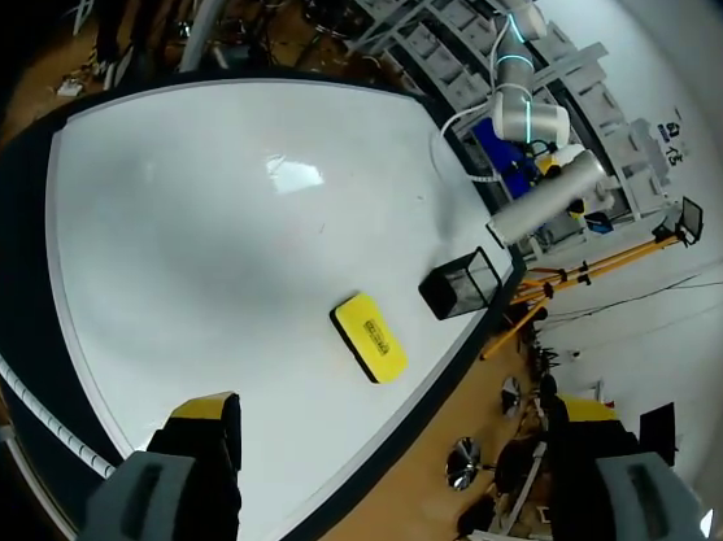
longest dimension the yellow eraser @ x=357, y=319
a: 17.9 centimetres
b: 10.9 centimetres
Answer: b: 10.9 centimetres
